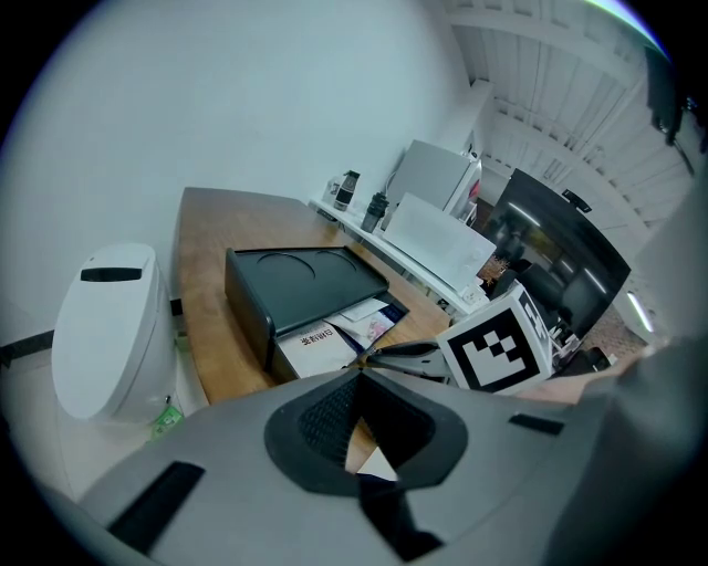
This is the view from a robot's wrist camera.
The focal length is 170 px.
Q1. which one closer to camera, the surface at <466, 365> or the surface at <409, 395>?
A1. The surface at <409, 395>.

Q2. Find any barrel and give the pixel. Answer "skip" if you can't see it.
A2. skip

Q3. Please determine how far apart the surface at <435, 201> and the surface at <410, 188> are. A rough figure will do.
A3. 8 inches.

